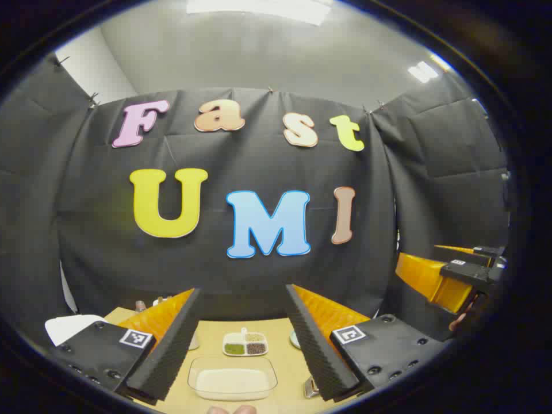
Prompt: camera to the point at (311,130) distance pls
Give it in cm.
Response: 87.5 centimeters or so.

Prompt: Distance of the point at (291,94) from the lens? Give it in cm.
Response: Maybe 89.2 centimeters.

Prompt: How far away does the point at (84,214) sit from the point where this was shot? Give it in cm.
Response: Roughly 52.0 centimeters.

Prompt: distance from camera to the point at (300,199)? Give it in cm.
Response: Around 81.7 centimeters.

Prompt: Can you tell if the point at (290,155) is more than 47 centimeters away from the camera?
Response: yes

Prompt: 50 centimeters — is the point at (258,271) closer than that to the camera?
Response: no

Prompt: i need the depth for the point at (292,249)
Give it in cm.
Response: It's roughly 79.4 centimeters from the lens.

